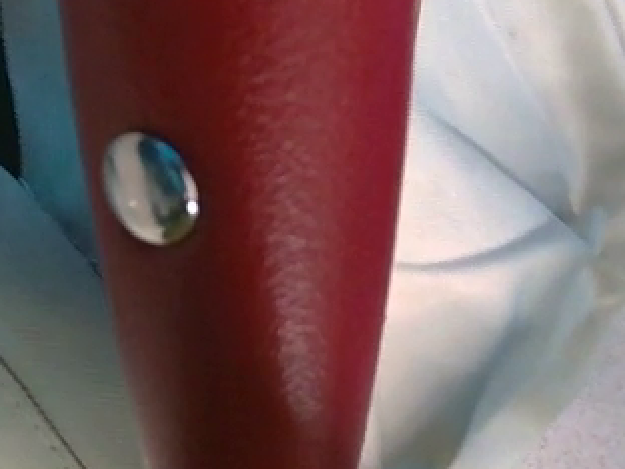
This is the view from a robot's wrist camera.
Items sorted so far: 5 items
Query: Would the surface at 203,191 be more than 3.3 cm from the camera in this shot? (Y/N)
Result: Y.
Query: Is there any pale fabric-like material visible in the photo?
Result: Yes, there is.
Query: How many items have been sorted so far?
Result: 5 items
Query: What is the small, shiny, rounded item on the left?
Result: A domed metal stud or button
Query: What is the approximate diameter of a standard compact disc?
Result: A standard compact disc is about 12 centimetres in diameter.
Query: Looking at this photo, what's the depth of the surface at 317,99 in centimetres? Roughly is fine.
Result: Roughly 5 cm.
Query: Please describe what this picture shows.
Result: The picture shows a close view of a dark red, slightly textured object with a shiny domed metal stud, set against pale, creased material.
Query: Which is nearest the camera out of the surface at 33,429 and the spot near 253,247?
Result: The spot near 253,247.
